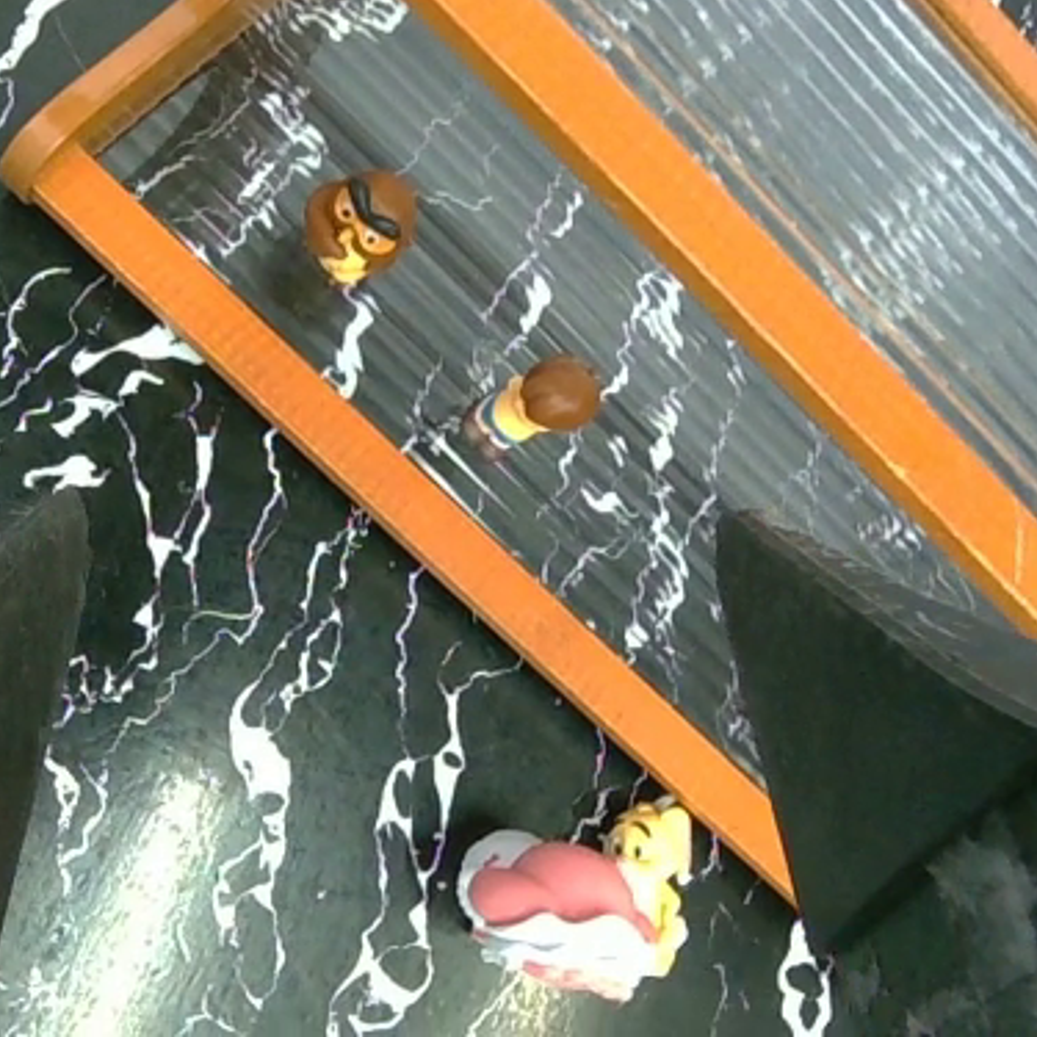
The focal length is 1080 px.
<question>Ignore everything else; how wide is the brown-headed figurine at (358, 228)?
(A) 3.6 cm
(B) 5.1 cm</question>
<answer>(A)</answer>
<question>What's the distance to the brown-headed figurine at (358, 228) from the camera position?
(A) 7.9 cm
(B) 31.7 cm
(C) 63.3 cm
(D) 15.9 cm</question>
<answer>(B)</answer>
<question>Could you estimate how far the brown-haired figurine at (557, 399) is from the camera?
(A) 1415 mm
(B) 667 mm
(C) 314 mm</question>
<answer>(C)</answer>
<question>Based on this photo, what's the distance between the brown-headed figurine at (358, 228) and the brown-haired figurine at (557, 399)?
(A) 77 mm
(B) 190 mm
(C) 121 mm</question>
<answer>(A)</answer>
